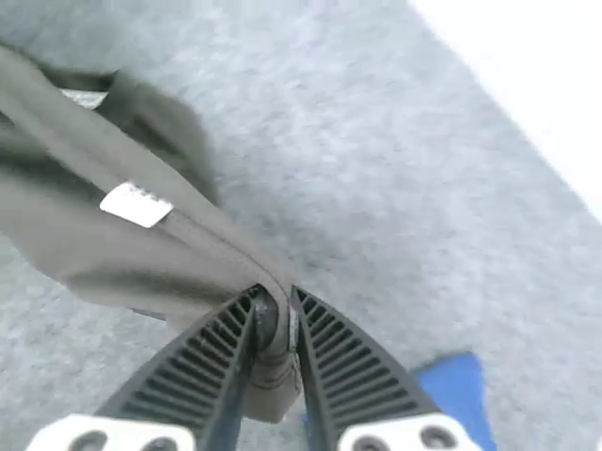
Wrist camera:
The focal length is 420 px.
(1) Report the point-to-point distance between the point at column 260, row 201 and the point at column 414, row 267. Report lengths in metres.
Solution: That's roughly 0.160 metres.
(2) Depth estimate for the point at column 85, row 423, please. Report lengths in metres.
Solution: It's roughly 0.070 metres from the lens.
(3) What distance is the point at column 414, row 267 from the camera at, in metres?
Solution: Estimated at 0.398 metres.
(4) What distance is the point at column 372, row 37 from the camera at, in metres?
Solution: It's roughly 0.397 metres from the lens.
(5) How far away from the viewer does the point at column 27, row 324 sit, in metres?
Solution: I'd say 0.275 metres.
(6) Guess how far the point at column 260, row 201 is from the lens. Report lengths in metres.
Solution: Close to 0.343 metres.
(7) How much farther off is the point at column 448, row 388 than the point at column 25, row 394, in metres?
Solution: Roughly 0.105 metres.
